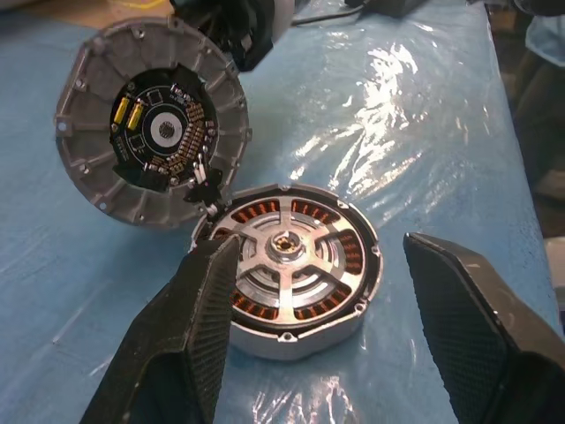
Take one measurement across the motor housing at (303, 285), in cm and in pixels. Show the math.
Actual span ≈ 9.1 cm
Edges: (284, 187), (316, 351)
Apparent span = √((316 - 284)² + (351 - 187)²) = 167 px
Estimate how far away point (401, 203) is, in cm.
25.1
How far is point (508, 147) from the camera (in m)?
0.311
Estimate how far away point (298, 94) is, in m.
0.362
